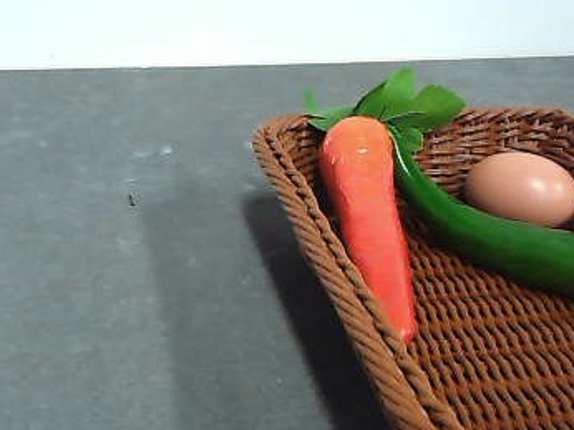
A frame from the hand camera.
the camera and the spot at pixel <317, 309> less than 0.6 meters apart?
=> Yep.
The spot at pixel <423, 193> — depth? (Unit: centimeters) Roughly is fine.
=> Approx. 41 centimeters.
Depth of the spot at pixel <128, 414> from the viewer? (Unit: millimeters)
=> Approx. 298 millimeters.
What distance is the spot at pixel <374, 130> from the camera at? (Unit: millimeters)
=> Approx. 403 millimeters.
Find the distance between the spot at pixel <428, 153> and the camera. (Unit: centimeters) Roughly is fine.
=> Approx. 45 centimeters.
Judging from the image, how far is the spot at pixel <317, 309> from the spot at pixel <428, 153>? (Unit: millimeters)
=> Approx. 131 millimeters.
